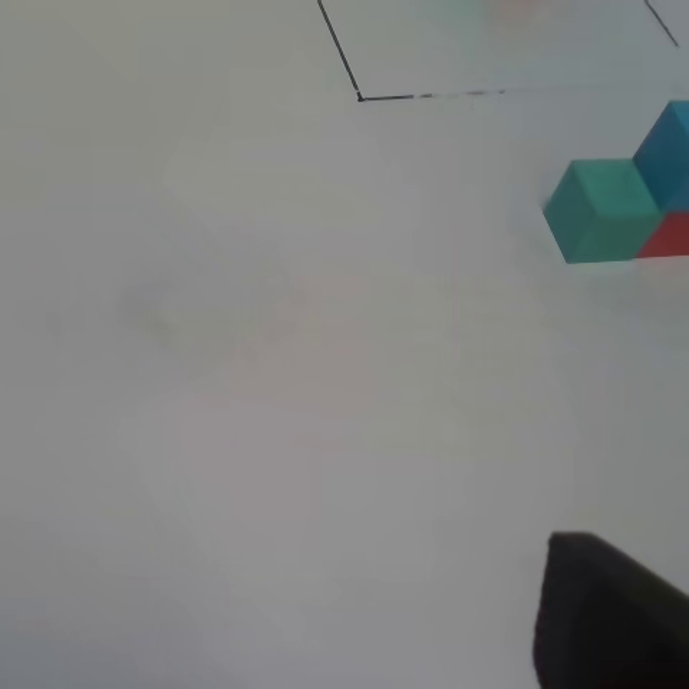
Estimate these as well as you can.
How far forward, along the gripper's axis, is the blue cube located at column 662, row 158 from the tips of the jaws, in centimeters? 35.3 cm
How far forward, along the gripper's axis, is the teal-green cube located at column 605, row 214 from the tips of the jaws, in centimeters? 34.0 cm
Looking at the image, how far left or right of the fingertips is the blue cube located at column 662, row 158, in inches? right: 8.6 in
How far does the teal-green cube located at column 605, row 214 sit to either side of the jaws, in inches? right: 7.4 in
